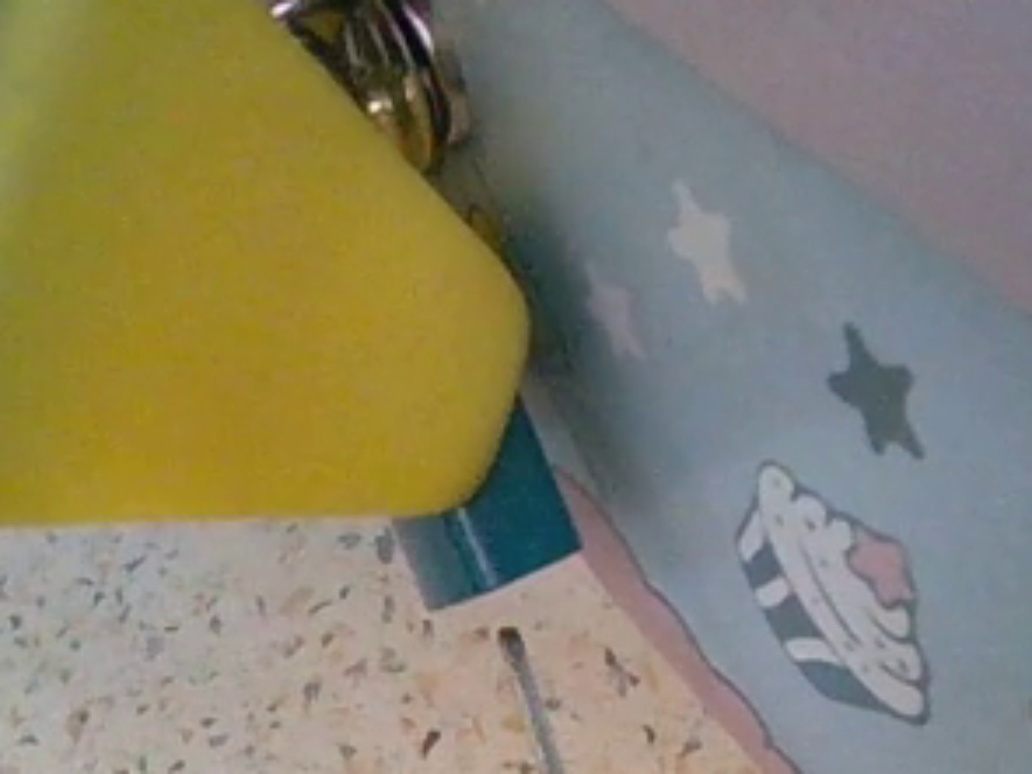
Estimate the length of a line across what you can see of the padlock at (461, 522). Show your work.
Real span ≈ 1.2 cm
Edge pixels: (403, 552), (553, 477)
Apparent span = sqrt((553 - 403)^2 + (552 - 477)^2) = 168 px
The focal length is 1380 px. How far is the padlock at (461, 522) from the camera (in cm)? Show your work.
Depth = focal length * real span / apparent span = 1380 * 1.2 / 168 = 9.9 cm
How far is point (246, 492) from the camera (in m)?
0.07
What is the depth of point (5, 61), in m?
0.06
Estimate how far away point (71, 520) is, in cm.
6.7
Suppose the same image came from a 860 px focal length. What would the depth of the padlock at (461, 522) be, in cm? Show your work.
Depth = focal length * real span / apparent span = 860 * 1.2 / 168 = 6.1 cm
